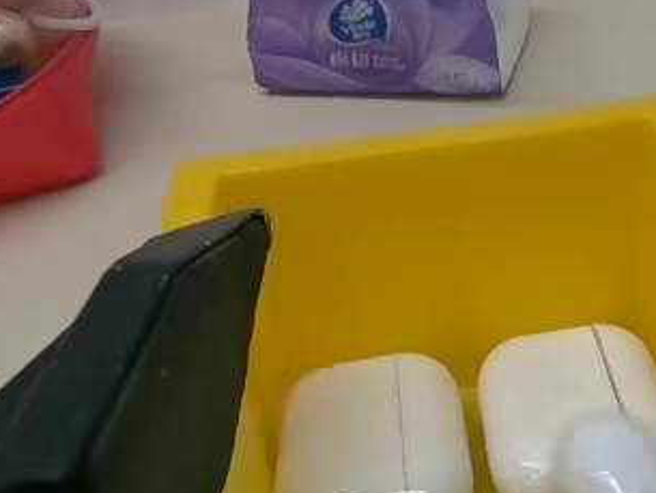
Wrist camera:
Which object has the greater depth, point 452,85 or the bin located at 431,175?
point 452,85
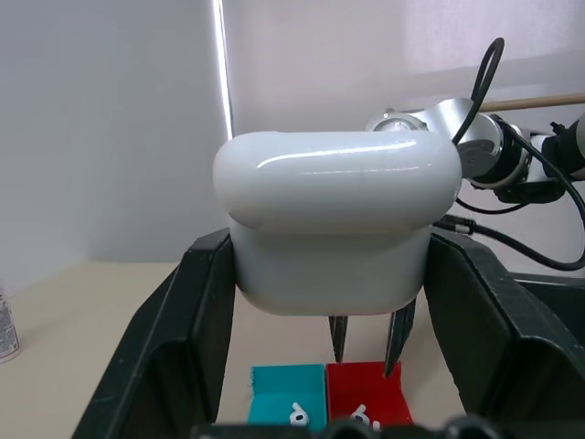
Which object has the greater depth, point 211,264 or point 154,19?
point 154,19
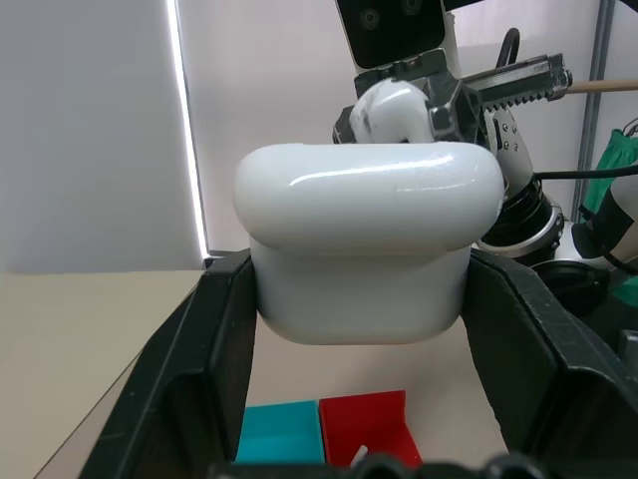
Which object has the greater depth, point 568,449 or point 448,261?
point 448,261
